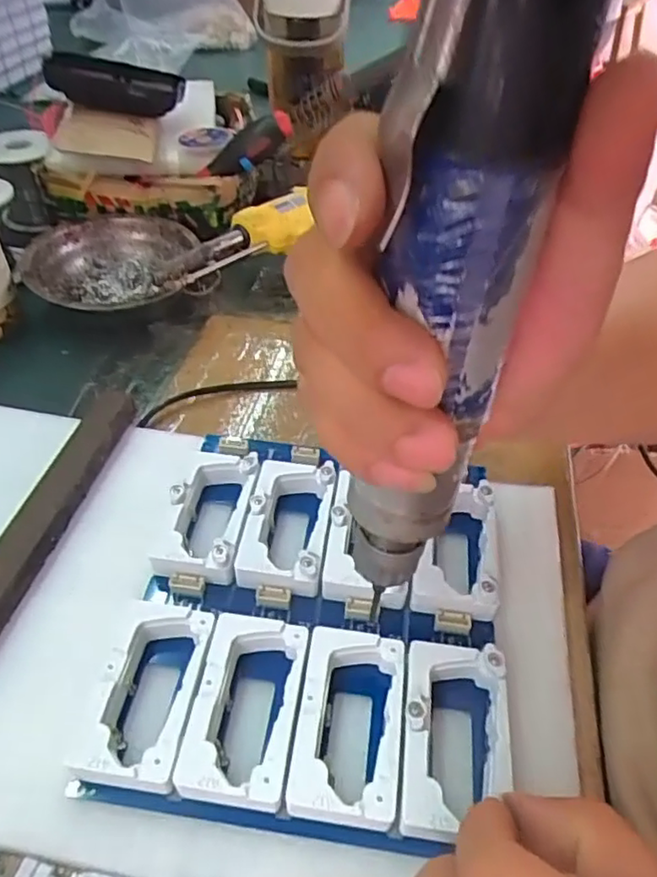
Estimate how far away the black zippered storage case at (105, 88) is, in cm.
52.6
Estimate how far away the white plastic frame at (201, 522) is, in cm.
31.0
